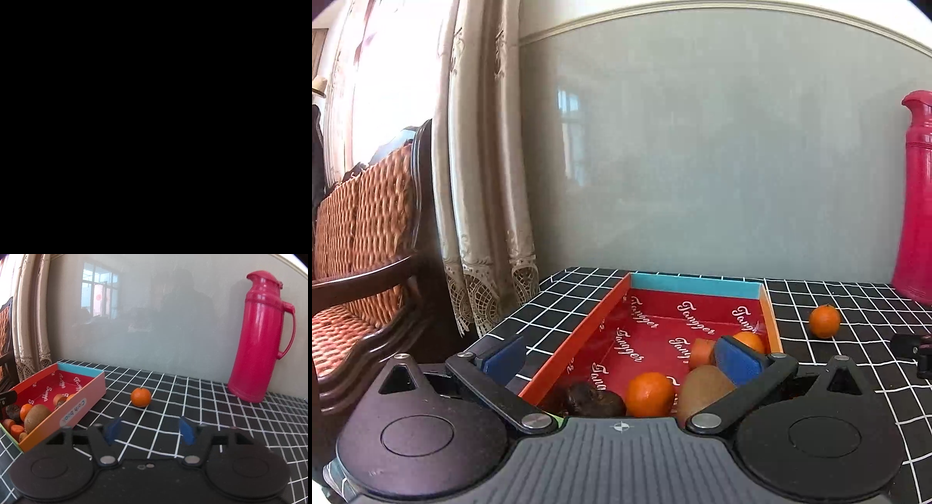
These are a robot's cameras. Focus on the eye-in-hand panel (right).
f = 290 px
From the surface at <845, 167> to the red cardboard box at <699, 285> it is 38.5 cm.
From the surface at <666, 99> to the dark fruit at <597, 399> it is 50.3 cm.
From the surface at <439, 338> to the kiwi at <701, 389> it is 66.8 cm.
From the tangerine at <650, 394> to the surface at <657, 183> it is 41.9 cm.
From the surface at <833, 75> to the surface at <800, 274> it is 40.4 cm.
